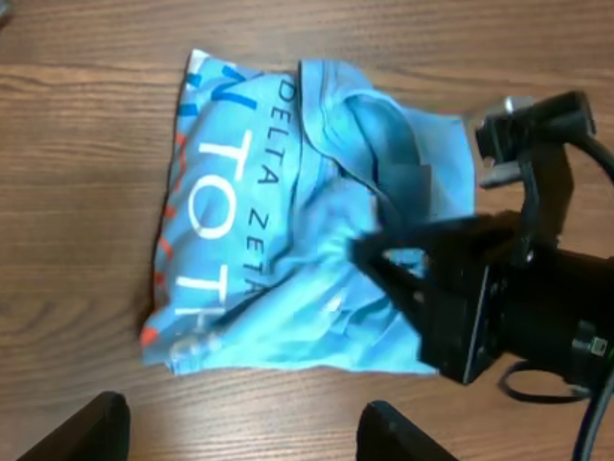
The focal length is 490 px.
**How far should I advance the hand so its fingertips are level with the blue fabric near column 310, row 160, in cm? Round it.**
24cm

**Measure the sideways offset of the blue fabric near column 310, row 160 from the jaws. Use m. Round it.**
right by 0.04m

